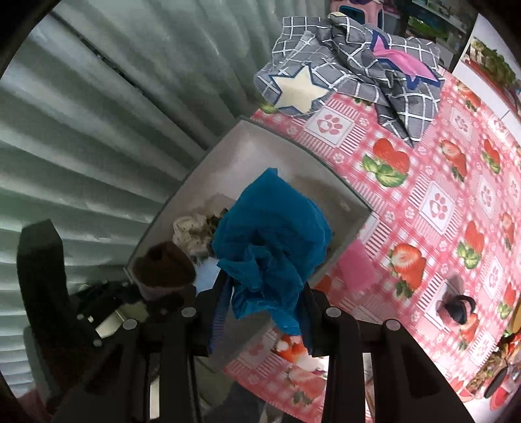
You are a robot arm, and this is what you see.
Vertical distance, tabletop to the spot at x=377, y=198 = 0.0 centimetres
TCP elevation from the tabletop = 17.2 centimetres
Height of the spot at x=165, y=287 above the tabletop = 17.4 centimetres
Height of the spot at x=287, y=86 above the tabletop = 2.6 centimetres
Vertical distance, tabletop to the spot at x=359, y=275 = 2.1 centimetres
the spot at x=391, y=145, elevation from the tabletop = 0.0 centimetres
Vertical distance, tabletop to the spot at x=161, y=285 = 17.6 centimetres
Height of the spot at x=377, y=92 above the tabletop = 3.5 centimetres
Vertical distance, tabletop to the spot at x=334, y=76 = 5.2 centimetres
